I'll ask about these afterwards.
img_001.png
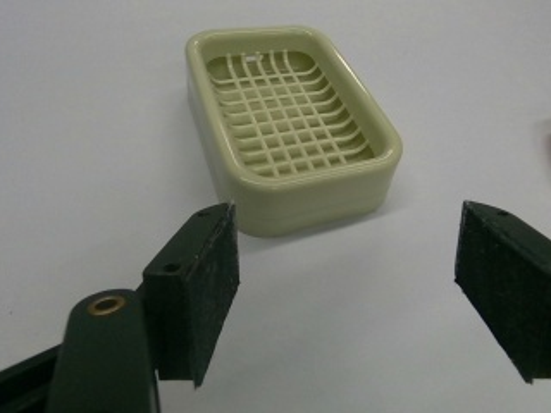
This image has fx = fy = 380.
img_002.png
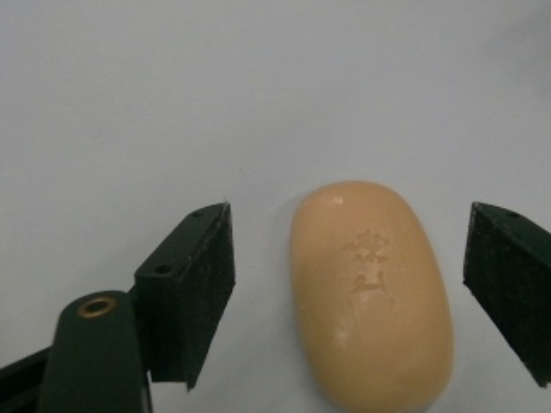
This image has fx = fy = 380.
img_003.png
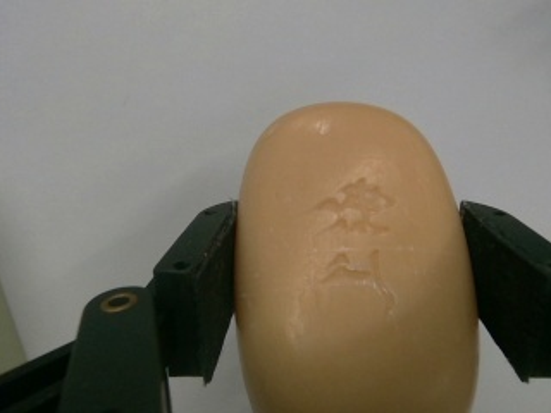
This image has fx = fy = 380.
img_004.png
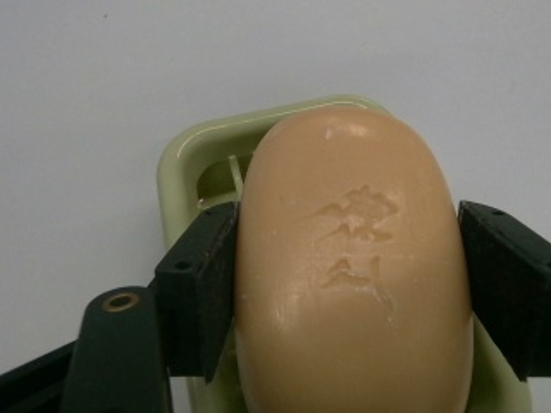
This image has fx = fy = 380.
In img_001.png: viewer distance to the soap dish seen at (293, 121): 198 millimeters
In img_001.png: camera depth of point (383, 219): 184 millimeters
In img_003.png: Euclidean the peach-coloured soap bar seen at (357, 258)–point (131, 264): 122 millimeters
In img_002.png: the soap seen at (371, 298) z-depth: 127 millimeters
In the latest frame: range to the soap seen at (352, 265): 75 millimeters
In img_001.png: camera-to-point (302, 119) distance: 199 millimeters
